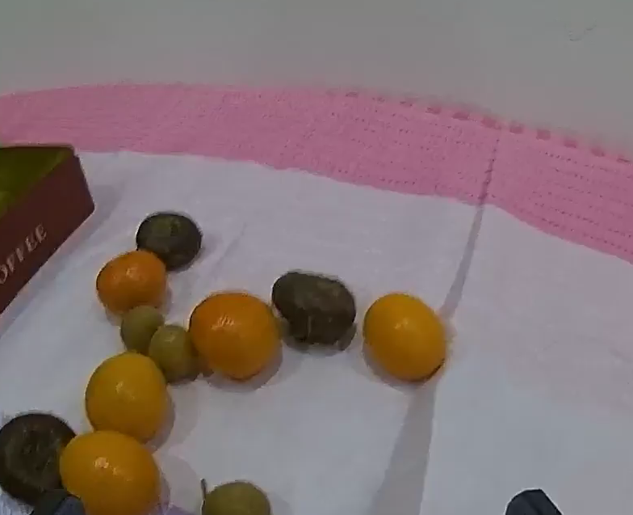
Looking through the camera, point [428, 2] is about 38.6 centimeters away.
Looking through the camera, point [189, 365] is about 22.0 centimeters away.
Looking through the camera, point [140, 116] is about 46.3 centimeters away.
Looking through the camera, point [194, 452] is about 19.7 centimeters away.
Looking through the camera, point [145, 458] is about 16.9 centimeters away.
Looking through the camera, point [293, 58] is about 46.2 centimeters away.
